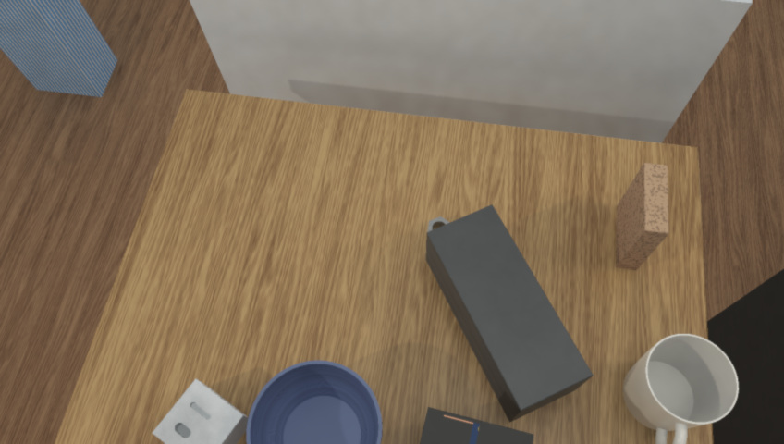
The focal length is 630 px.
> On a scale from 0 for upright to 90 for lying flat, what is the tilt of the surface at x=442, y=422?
90 deg.
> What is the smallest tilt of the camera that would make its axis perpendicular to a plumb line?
64 deg.
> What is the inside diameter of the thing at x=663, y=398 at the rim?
8 cm.
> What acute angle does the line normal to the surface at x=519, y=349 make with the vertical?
0 deg.
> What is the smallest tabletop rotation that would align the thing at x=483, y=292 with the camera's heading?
20 deg.
